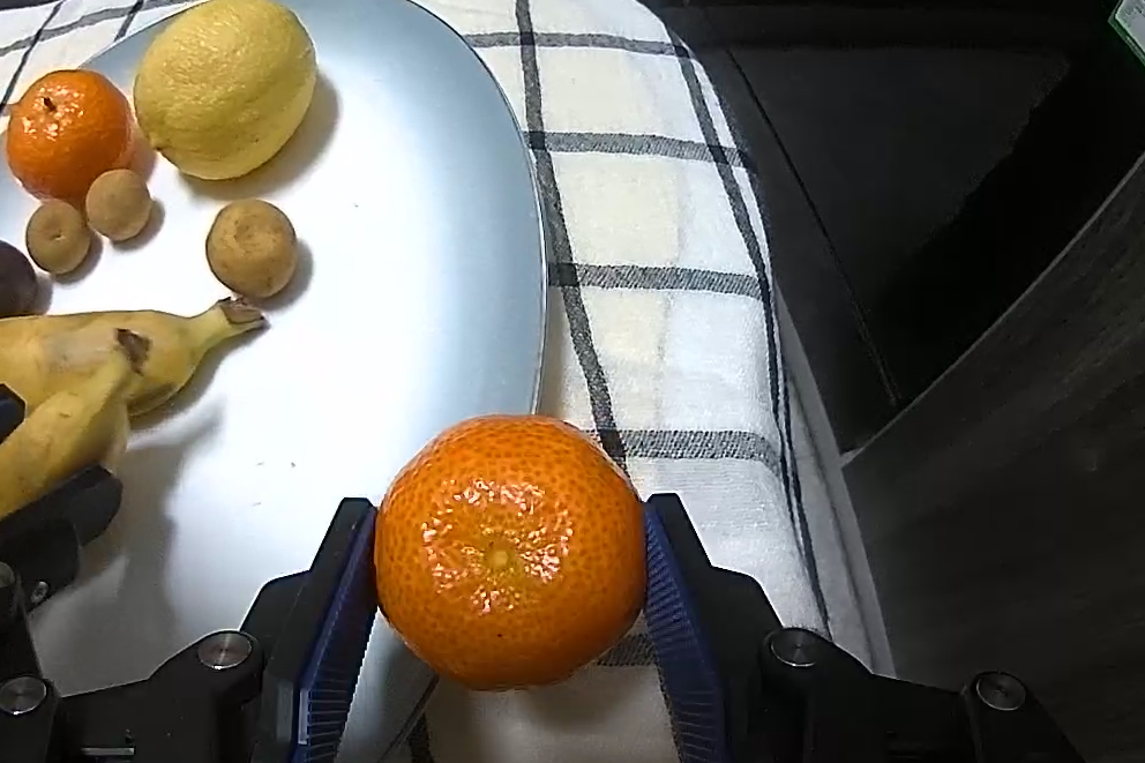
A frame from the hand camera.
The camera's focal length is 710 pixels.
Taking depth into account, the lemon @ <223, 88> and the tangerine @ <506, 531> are 0.15 m apart.
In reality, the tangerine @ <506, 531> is 0.04 m wide.
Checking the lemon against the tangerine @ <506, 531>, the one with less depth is the tangerine.
